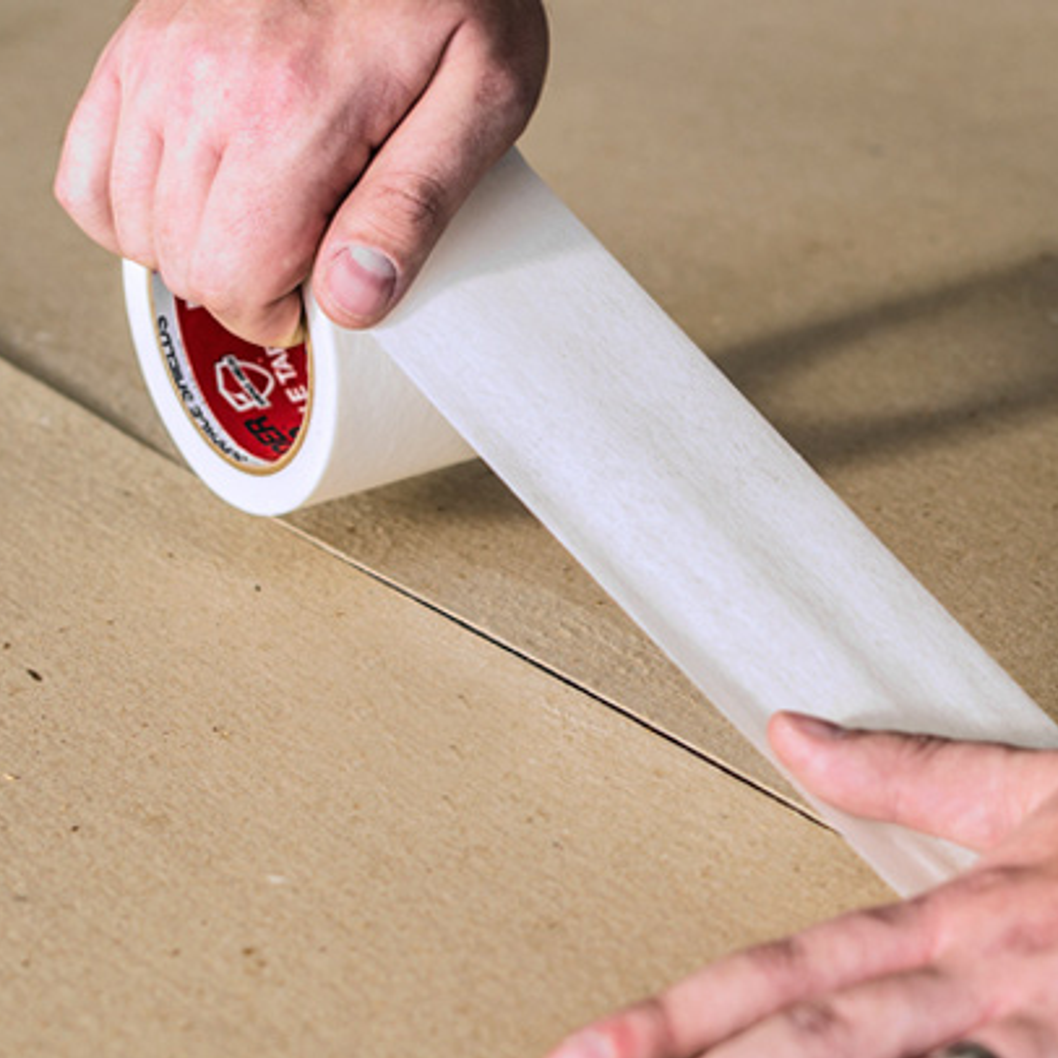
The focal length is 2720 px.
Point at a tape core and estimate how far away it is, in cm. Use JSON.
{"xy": [233, 386], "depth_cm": 66.6}
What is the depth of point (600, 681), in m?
0.630
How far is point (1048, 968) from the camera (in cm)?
48.8
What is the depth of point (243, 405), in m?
0.665
